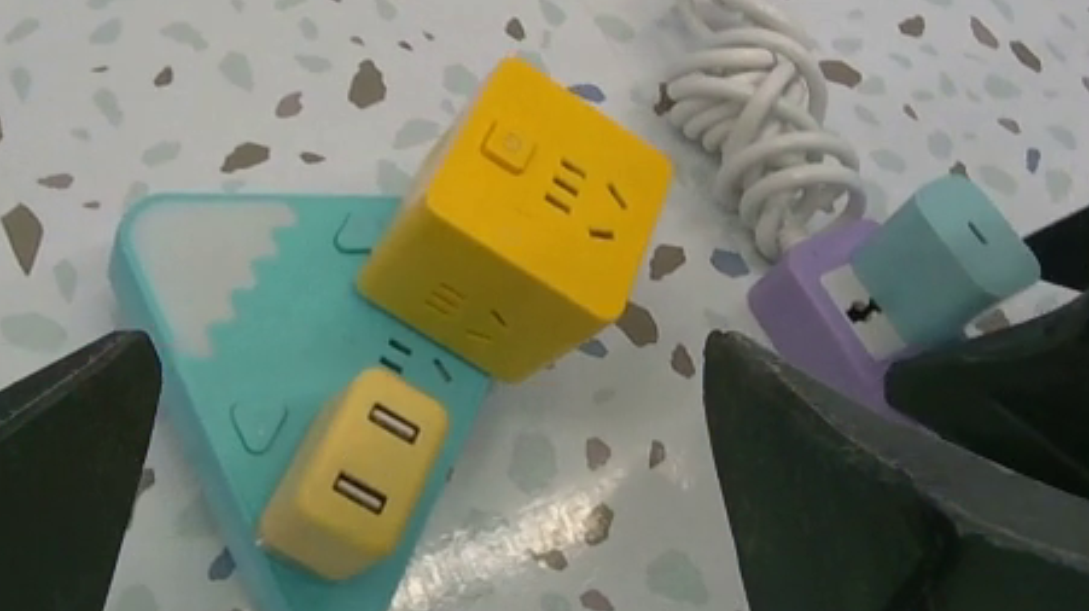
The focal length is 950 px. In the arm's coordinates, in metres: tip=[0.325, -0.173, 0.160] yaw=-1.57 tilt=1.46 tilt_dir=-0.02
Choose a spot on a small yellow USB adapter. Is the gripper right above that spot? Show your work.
Small yellow USB adapter: at (356, 469)
Going straight down, the gripper lands at: (382, 499)
Offset right in the image: about -0.007 m
Offset up in the image: about 0.006 m
Image right, in the arm's axes = (cos(yaw), sin(yaw)) = (cos(-1.57), sin(-1.57)) = (0.001, -1.000)
Image up, in the arm's axes = (-sin(yaw), cos(yaw)) = (1.000, 0.001)
Move = offset right * image right + offset up * image up = -0.007 * (0.001, -1.000) + 0.006 * (1.000, 0.001) = (0.006, 0.007) m
Goal = tip + move = (0.325, -0.173) + (0.006, 0.007) = (0.331, -0.166) m
Distance to move = sqrt(0.006^2 + 0.007^2) = 0.009 m
Lined up (within 0.02 m)? 0.009 < 0.02, so yes
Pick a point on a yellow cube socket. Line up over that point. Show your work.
Yellow cube socket: at (510, 216)
Going straight down, the gripper lands at: (382, 499)
Offset right in the image: about 0.027 m
Offset up in the image: about 0.067 m
Image right, in the arm's axes = (cos(yaw), sin(yaw)) = (cos(-1.57), sin(-1.57)) = (0.001, -1.000)
Image up, in the arm's axes = (-sin(yaw), cos(yaw)) = (1.000, 0.001)
Move = offset right * image right + offset up * image up = 0.027 * (0.001, -1.000) + 0.067 * (1.000, 0.001) = (0.067, -0.027) m
Goal = tip + move = (0.325, -0.173) + (0.067, -0.027) = (0.392, -0.200) m
Distance to move = sqrt(0.067^2 + (-0.027)^2) = 0.072 m
Lined up already (within 0.02 m)? 0.072 >= 0.02, so no
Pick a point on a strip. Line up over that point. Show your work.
Strip: at (827, 315)
Going straight down, the gripper lands at: (382, 499)
Offset right in the image: about 0.155 m
Offset up in the image: about 0.089 m
Image right, in the arm's axes = (cos(yaw), sin(yaw)) = (cos(-1.57), sin(-1.57)) = (0.001, -1.000)
Image up, in the arm's axes = (-sin(yaw), cos(yaw)) = (1.000, 0.001)
Move = offset right * image right + offset up * image up = 0.155 * (0.001, -1.000) + 0.089 * (1.000, 0.001) = (0.089, -0.155) m
Goal = tip + move = (0.325, -0.173) + (0.089, -0.155) = (0.414, -0.328) m
Distance to move = sqrt(0.089^2 + (-0.155)^2) = 0.179 m
Lined up already (within 0.02 m)? 0.179 >= 0.02, so no
